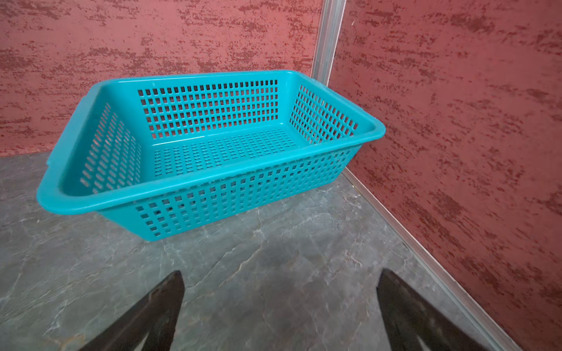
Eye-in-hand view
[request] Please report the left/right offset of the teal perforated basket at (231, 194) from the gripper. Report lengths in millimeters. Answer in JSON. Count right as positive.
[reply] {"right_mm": -49}
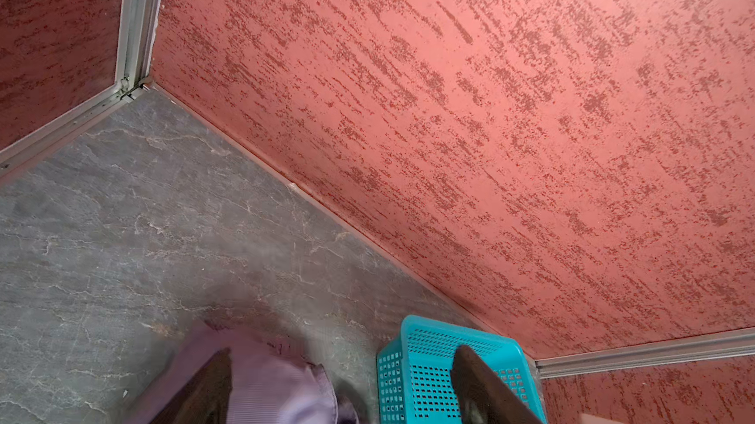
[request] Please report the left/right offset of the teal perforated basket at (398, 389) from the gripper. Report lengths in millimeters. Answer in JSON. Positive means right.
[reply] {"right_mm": 92}
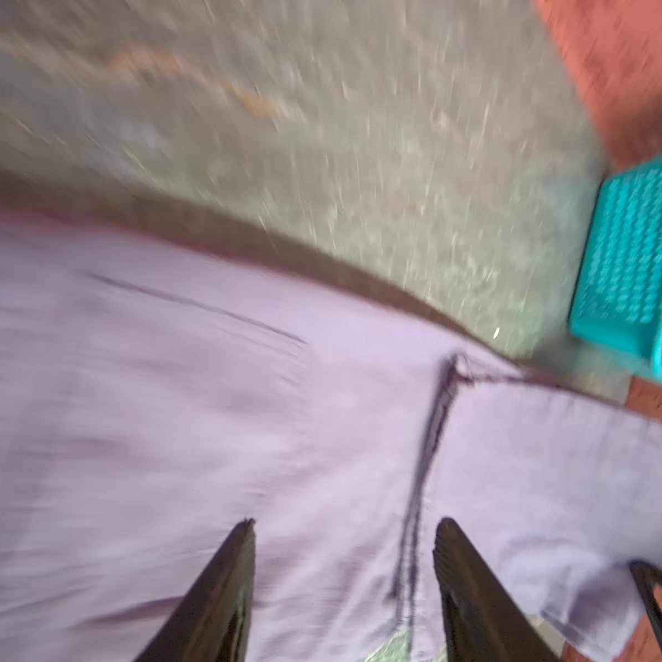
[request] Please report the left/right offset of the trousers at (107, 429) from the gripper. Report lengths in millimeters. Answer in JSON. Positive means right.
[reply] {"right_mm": -106}
